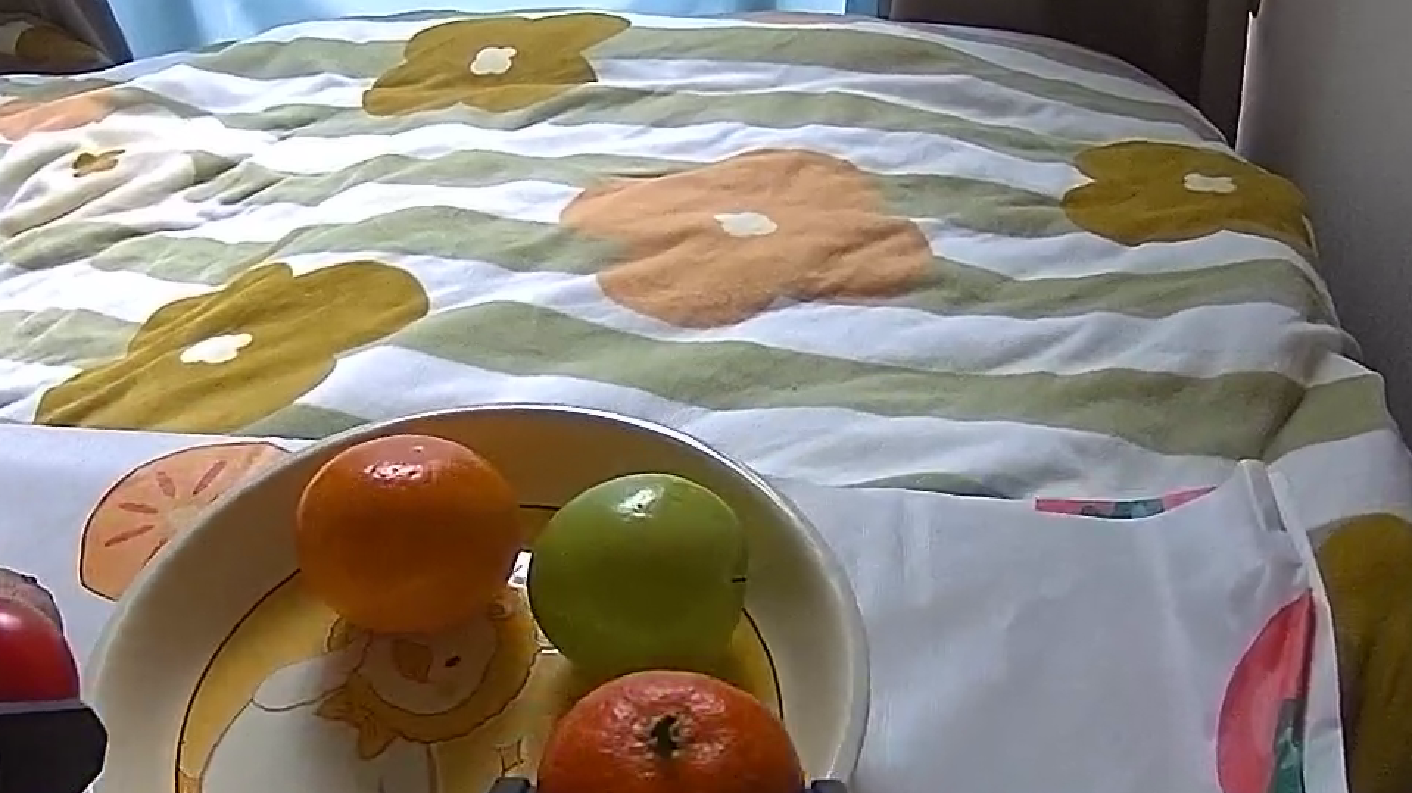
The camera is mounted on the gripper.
The breadth of the small orange fruit at [405, 527] is about 6 centimeters.
The green apple at [642, 567] is at a depth of 26 centimeters.
